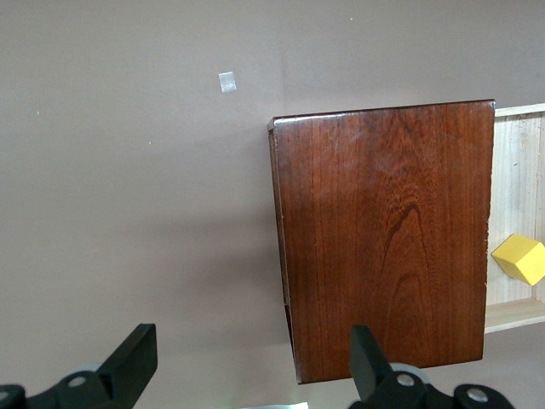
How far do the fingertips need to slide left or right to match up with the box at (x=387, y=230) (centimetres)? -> 14.6cm right, approximately.
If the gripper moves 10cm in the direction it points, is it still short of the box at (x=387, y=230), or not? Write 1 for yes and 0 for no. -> 1
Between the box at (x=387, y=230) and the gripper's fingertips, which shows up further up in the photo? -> The box at (x=387, y=230) is further up in the photo.
